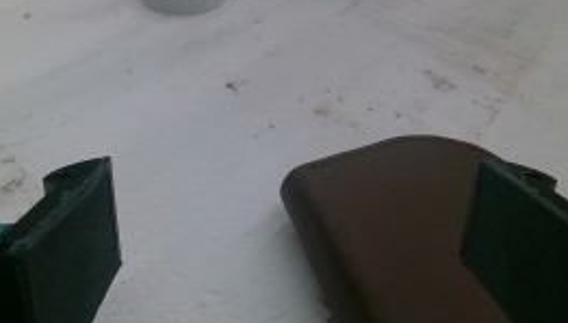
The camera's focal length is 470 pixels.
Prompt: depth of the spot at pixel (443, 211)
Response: ~163 mm

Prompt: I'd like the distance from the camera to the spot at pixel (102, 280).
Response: ~86 mm

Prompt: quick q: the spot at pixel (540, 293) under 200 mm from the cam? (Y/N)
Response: Y

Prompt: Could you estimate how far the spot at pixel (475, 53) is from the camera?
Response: ~302 mm

